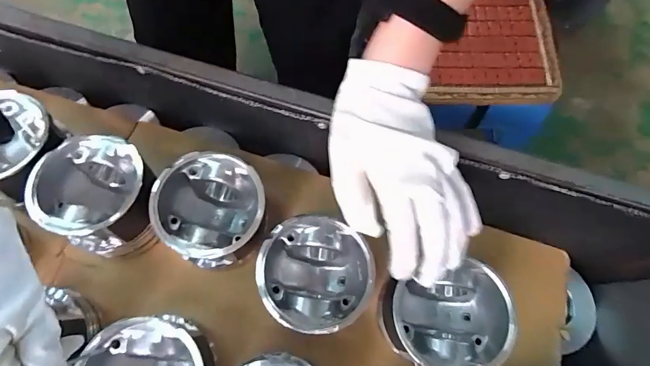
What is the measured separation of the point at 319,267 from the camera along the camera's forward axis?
43.7 centimetres

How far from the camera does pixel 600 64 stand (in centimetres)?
136.7

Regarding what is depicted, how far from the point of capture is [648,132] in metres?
1.134

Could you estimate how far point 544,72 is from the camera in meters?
0.635

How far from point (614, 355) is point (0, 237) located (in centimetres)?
59.2

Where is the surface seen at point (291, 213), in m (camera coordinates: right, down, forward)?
(-0.043, 0.039, 0.495)

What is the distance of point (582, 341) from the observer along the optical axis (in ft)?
1.532

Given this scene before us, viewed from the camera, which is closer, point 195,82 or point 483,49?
point 195,82

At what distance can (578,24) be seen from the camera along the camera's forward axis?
94.7 centimetres

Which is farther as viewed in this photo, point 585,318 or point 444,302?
point 585,318

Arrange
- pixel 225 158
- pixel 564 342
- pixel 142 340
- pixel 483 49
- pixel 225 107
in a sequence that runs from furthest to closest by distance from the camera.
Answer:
1. pixel 483 49
2. pixel 225 107
3. pixel 564 342
4. pixel 225 158
5. pixel 142 340

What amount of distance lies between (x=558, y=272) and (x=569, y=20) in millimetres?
743

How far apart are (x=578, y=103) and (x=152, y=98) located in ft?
3.529

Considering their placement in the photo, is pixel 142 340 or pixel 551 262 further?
pixel 551 262

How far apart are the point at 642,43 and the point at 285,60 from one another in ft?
4.200

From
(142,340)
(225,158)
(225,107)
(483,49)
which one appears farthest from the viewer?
(483,49)

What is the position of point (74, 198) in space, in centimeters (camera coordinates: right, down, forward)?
(-27.8, 1.8, 42.0)

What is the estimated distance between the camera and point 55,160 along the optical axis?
40.0cm

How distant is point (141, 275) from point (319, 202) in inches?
8.91

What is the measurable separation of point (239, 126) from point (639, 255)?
0.470 metres

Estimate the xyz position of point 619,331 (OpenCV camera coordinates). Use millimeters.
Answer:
(330, 167, 467)

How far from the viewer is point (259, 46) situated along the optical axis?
44.77 inches

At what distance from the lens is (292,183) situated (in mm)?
505
